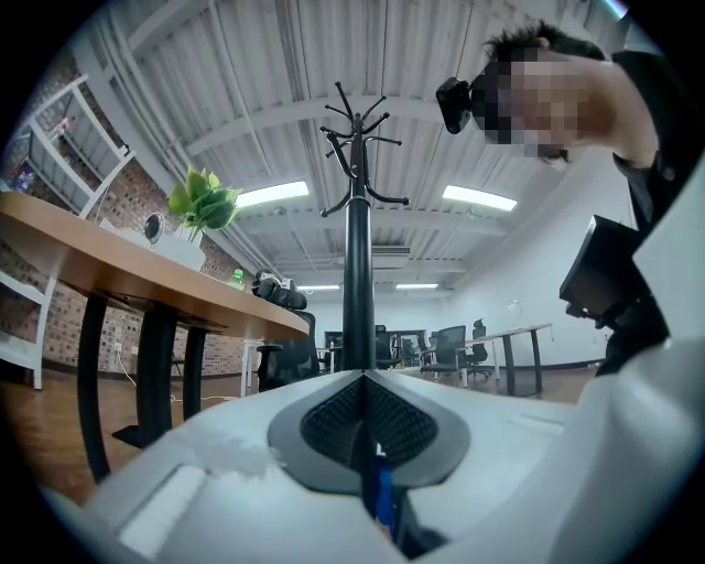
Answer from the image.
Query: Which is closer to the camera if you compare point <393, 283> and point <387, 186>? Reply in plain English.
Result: point <387, 186>
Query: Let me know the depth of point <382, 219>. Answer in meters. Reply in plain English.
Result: Around 2.75 meters.
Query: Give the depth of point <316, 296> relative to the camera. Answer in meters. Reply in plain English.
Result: 5.42 meters or so.
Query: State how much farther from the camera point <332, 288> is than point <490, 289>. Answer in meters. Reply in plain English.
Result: It's 1.44 meters deeper.
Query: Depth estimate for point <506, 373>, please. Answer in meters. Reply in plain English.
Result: Point <506, 373> sits about 2.47 meters away.
